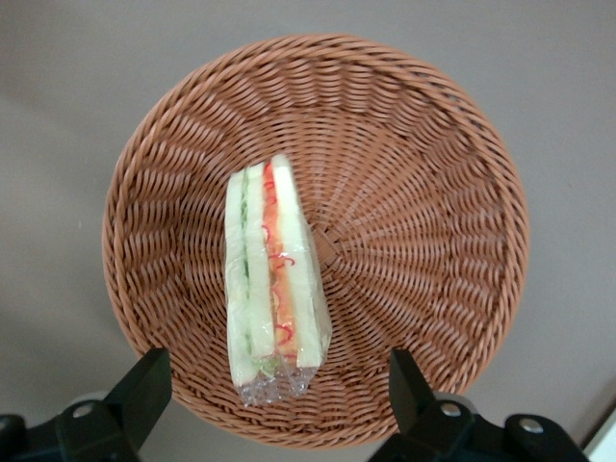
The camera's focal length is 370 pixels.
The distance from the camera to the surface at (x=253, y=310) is 20.6 cm.
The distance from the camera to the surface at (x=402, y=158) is 28.6 cm.
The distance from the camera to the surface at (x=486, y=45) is 28.3 cm.
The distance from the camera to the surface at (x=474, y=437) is 9.7 cm.
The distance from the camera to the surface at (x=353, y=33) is 28.1 cm.
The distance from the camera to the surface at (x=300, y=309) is 20.5 cm.
